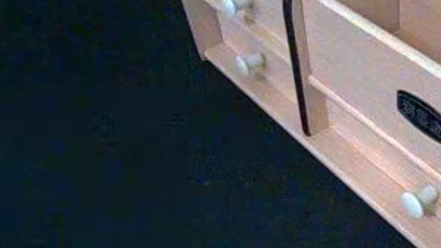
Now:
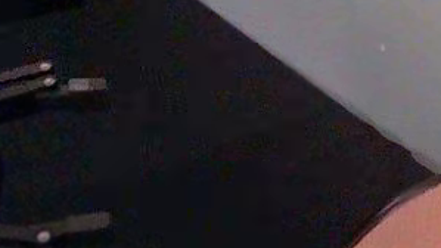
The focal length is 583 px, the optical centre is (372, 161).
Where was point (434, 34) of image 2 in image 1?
out of view
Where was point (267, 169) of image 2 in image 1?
out of view
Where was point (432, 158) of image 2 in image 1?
out of view
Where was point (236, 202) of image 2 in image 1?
out of view
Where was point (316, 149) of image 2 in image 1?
out of view
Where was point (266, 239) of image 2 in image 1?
out of view
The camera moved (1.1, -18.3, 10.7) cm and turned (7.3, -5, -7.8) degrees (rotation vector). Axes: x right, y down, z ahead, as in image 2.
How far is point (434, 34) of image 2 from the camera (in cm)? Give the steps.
Match in image 1: out of view, so can't triangulate
Estimated depth ≈ 40.4 cm
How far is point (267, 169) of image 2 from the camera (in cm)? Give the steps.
Match in image 1: out of view, so can't triangulate
Estimated depth ≈ 46.5 cm
